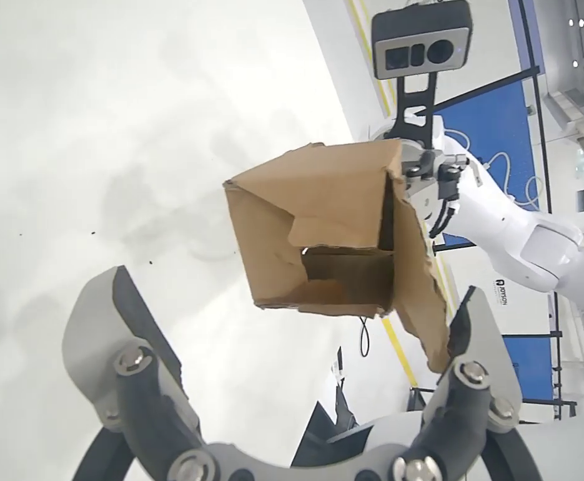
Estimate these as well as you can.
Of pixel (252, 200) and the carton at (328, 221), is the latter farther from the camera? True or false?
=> False.
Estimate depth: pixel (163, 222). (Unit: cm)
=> The depth is 30 centimeters.
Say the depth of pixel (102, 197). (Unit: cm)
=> 26 centimeters, roughly.
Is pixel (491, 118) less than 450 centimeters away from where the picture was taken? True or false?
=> True.
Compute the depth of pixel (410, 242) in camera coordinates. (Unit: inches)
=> Estimated at 5 inches.
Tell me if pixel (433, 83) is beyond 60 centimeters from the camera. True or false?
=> False.
